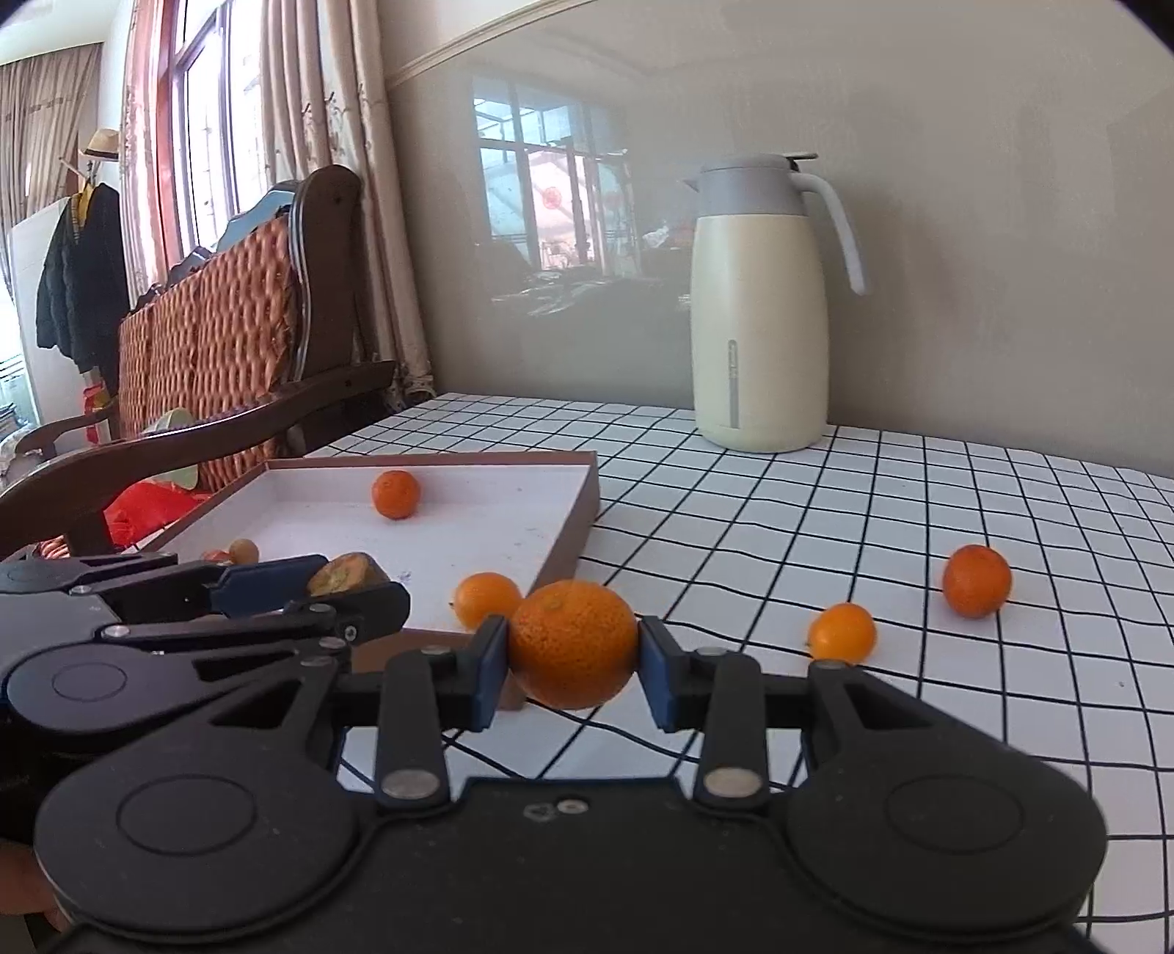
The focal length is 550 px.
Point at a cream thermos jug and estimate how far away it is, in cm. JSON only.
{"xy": [760, 306], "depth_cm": 42.6}
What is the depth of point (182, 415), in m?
0.945
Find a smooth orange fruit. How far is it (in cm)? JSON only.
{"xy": [572, 634], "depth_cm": 12.5}
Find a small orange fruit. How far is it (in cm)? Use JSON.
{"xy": [393, 492], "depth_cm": 41.6}
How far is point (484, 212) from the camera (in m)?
0.694
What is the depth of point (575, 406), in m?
0.672
